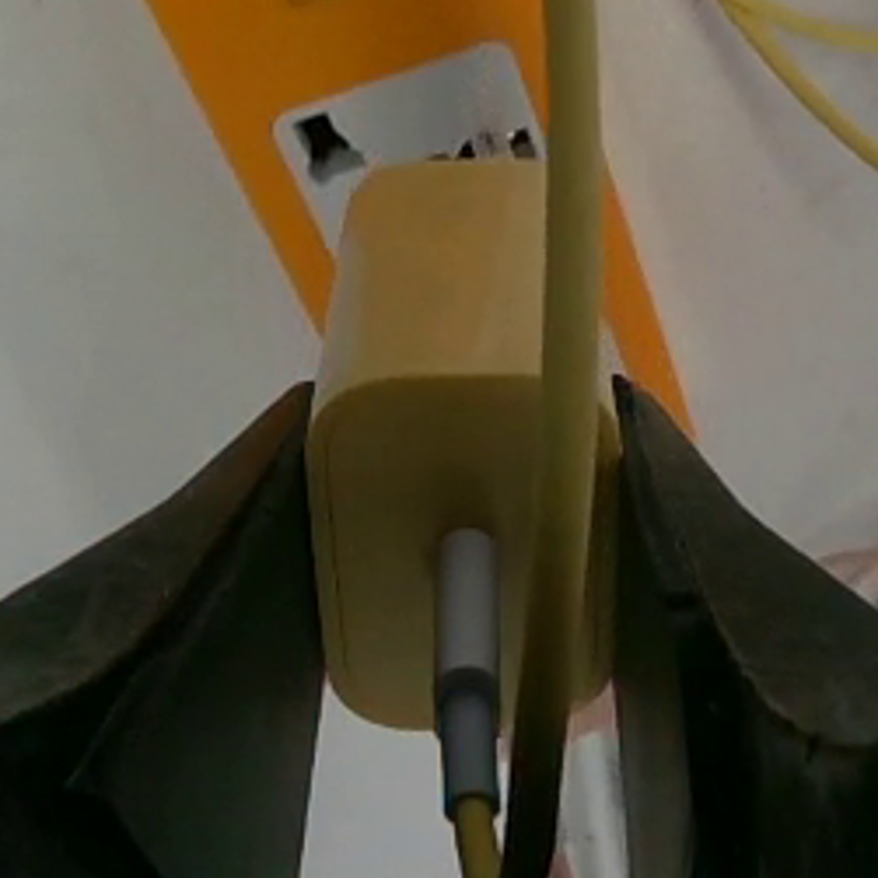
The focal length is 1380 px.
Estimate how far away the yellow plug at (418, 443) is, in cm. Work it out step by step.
Real size ≈ 1.9 cm
Opposite edges: (309, 442), (536, 445)
Apparent size = √((536 − 309)² + (445 − 442)²) = 227 px
Depth = focal length × real size / apparent size = 1380 × 1.9 / 227 = 11.6 cm
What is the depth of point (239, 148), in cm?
18.6
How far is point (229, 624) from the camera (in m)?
0.08
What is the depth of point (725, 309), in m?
0.25
